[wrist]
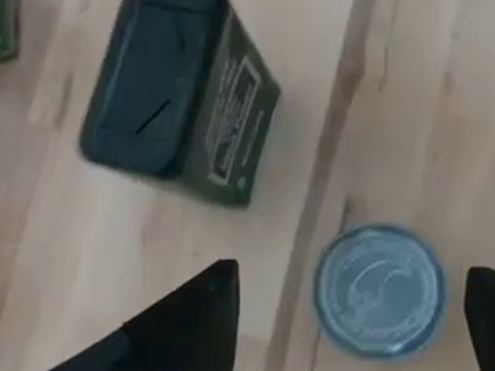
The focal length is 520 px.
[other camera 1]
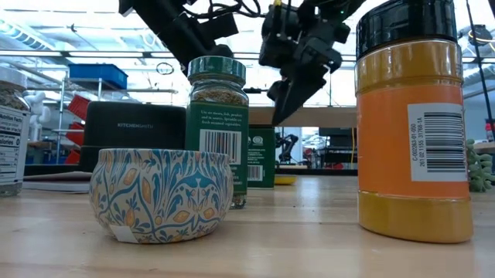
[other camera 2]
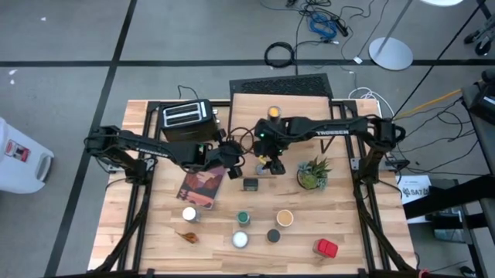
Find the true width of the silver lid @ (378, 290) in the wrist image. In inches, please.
1.9
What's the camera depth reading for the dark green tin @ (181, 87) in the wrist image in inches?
5.4
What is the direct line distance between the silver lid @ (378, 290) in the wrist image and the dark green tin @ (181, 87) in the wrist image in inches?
4.2
